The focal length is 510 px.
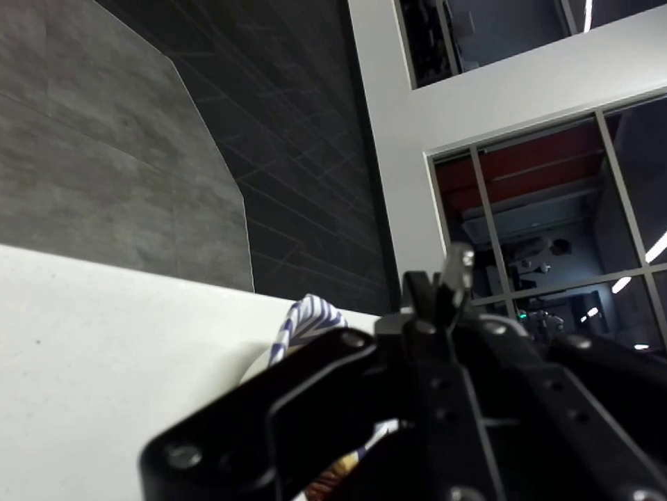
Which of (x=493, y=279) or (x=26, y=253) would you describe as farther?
(x=493, y=279)

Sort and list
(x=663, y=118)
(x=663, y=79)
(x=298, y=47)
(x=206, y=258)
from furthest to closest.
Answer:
(x=663, y=118)
(x=663, y=79)
(x=298, y=47)
(x=206, y=258)

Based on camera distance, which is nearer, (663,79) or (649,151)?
(663,79)

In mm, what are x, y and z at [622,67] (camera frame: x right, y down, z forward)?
(1958, -1236, 3453)

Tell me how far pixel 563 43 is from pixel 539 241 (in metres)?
1.436

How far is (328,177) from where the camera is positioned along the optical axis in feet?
10.270

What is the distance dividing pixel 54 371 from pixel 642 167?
4.197 meters

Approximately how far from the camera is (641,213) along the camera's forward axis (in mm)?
3558

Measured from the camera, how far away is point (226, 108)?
2.123 m

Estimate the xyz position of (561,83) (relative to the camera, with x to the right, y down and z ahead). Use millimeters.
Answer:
(1612, -1183, 3607)

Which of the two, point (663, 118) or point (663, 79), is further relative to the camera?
point (663, 118)

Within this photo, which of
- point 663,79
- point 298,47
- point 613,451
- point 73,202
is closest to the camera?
point 613,451

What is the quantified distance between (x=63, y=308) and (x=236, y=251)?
1821 mm

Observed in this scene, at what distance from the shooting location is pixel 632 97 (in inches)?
135.57

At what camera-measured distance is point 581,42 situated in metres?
3.598

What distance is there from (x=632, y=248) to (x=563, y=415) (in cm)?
398.2

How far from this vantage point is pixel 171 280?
0.202 m

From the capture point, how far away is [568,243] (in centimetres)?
385.4

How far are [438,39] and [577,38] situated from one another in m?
1.166

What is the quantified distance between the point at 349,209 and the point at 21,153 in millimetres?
2364

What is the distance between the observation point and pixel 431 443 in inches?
3.12

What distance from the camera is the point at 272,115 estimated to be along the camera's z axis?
253.8 cm

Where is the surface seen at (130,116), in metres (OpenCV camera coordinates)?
(-0.611, -0.404, 1.542)
